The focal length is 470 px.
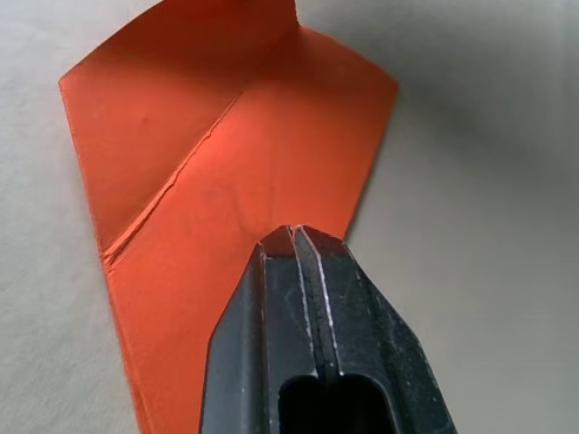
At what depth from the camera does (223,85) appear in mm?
127

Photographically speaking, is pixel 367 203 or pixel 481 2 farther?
pixel 481 2

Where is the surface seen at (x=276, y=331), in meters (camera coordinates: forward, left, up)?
(0.062, 0.002, -0.015)

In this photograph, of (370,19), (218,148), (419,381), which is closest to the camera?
(419,381)

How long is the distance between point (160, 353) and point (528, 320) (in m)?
0.096

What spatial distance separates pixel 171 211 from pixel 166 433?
1.78 inches

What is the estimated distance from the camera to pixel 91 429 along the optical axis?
80mm

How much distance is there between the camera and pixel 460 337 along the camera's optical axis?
4.57 inches

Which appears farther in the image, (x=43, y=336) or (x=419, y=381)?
(x=43, y=336)

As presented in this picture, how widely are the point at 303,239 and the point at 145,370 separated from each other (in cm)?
3.9

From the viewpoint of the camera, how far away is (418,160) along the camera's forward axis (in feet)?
0.470

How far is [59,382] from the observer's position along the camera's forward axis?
81mm

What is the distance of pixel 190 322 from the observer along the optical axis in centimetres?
9.2

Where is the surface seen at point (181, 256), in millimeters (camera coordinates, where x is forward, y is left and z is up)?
(98, 23, -8)

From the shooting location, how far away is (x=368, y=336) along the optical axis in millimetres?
64

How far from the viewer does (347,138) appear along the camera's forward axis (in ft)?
0.439

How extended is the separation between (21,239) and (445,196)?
0.366 feet

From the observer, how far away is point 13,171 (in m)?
0.096

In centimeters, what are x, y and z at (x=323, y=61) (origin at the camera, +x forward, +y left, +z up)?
(14.6, -1.1, 4.9)

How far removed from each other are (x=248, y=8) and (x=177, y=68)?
1.21 inches

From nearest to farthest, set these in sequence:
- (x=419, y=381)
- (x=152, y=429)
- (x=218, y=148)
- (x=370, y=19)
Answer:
1. (x=419, y=381)
2. (x=152, y=429)
3. (x=218, y=148)
4. (x=370, y=19)

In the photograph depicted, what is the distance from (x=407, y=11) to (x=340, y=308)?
0.157m

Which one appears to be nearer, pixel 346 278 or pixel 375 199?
pixel 346 278
